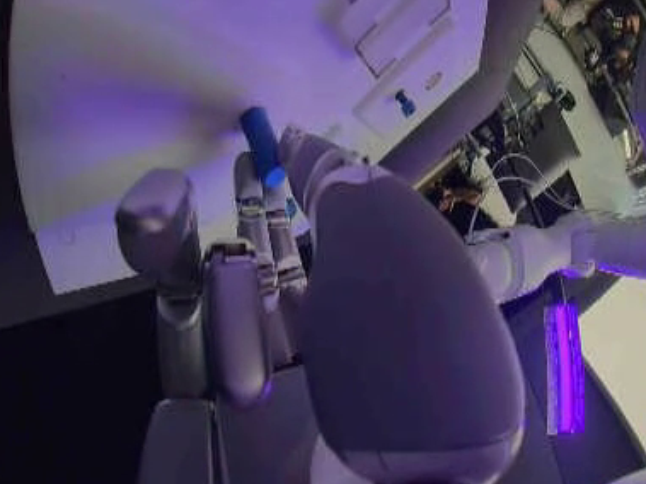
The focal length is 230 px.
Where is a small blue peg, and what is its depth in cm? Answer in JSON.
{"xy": [259, 138], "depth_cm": 11.7}
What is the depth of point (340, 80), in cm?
15.6
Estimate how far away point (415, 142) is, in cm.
38.3
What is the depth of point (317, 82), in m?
0.145
